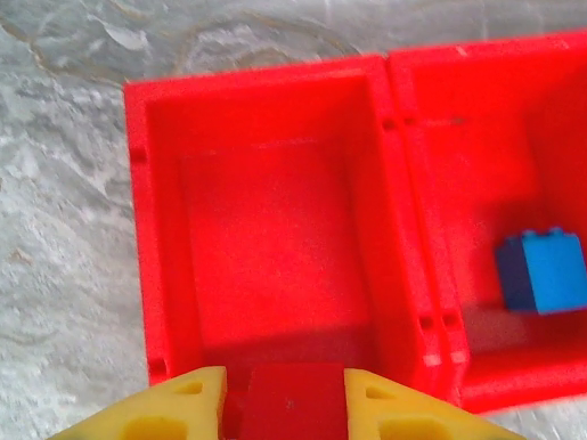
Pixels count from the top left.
If you measured from the camera, would the surface at (284, 400) or the red tray at (144, 239) be closer?
the surface at (284, 400)
Is the surface at (439, 332) nearer to the point the photo was taken from than the surface at (510, 263)? Answer yes or no.
yes
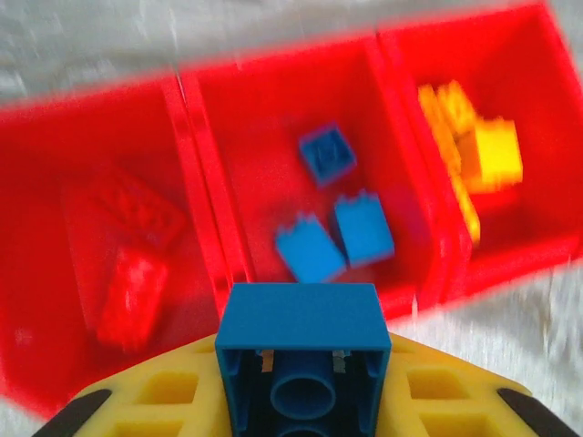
If you measured from the camera, would the surface at (330, 17) or the surface at (200, 388) be closer?
the surface at (200, 388)
Is the surface at (561, 328) nearer to the point the photo was taken from than the surface at (423, 365)? Answer yes or no.
no
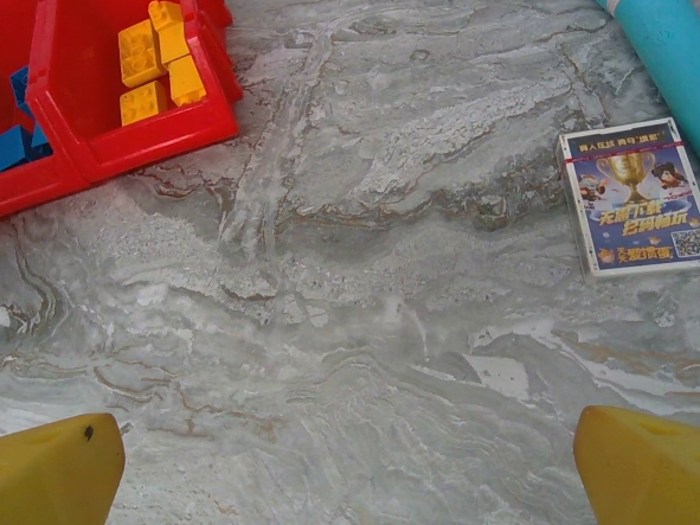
If you measured from the camera, would the surface at (178, 485) or the surface at (405, 159) be closer?
the surface at (178, 485)
Is the card at (637, 196) nearer to the point the photo was taken from than the surface at (481, 135)? Answer yes or no.
yes
